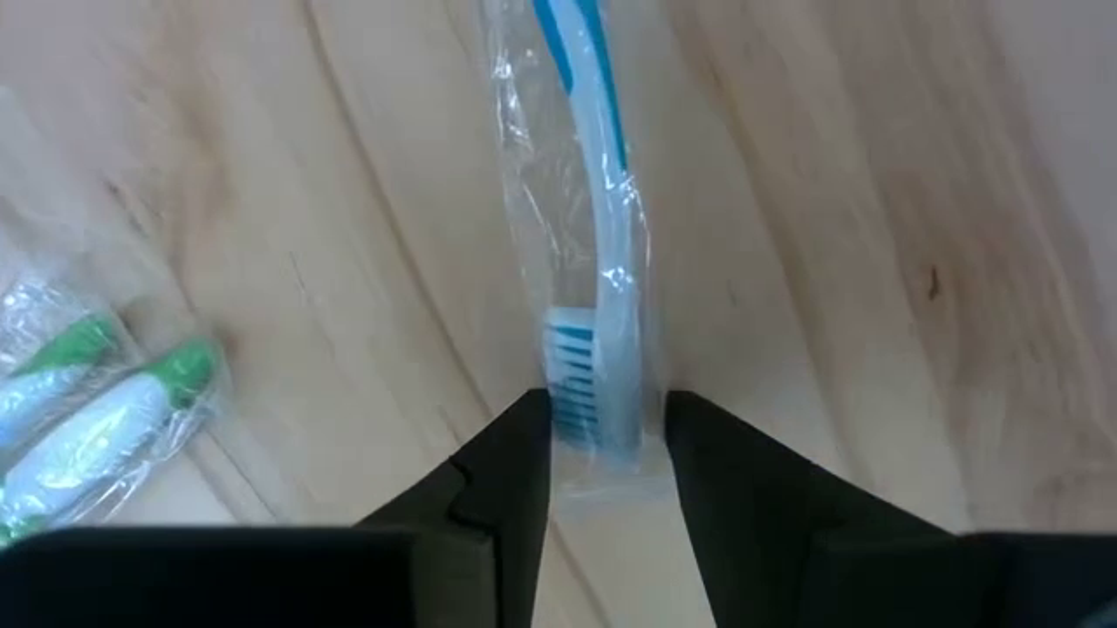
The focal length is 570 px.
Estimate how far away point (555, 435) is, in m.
0.109
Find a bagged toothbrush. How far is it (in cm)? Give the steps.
Location: (571, 194)
Endpoints: (518, 255), (647, 232)
Apparent size = √((647 − 518)² + (255 − 232)²) = 131 px
True size ≈ 2.2 cm
Depth = focal length × true size ÷ apparent size = 570 × 2.2 ÷ 131 = 9.6 cm
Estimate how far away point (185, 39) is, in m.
0.092
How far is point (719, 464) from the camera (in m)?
0.078
